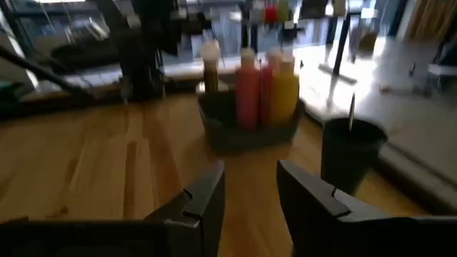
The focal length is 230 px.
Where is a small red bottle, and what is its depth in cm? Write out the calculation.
Pixel: (248, 72)
Endpoints: (235, 89), (259, 89)
Span in pixels = 259 - 235 = 24 px
Actual span ≈ 4.8 cm
Depth = focal length × actual span / span in pixels = 230 × 4.8 / 24 = 46.0 cm
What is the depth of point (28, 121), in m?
0.573
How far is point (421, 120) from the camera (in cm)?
210.8
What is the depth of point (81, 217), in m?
0.331
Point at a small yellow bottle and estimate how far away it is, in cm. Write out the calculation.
Pixel: (286, 82)
Endpoints: (282, 123), (287, 56)
Span in pixels = √((287 - 282)² + (123 - 56)²) = 67 px
Actual span ≈ 12.7 cm
Depth = focal length × actual span / span in pixels = 230 × 12.7 / 67 = 43.6 cm
